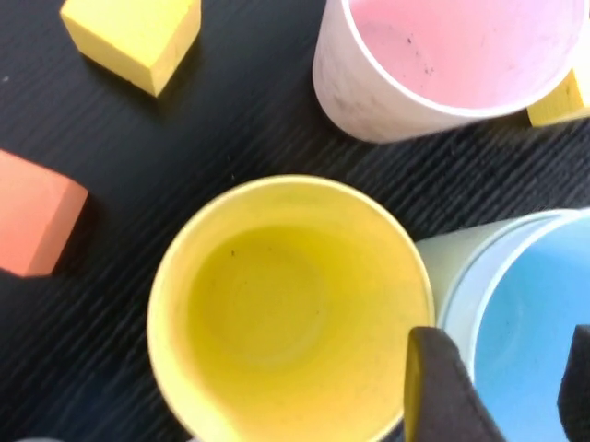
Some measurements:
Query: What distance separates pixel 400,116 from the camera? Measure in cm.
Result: 17.4 centimeters
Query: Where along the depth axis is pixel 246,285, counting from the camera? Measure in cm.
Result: 22.6 centimeters
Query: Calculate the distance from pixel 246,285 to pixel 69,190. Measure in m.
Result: 0.076 meters
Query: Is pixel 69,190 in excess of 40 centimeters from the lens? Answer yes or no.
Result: no
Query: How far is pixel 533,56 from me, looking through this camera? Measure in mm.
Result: 179 millimeters
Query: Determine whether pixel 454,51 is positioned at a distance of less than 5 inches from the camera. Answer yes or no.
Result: no
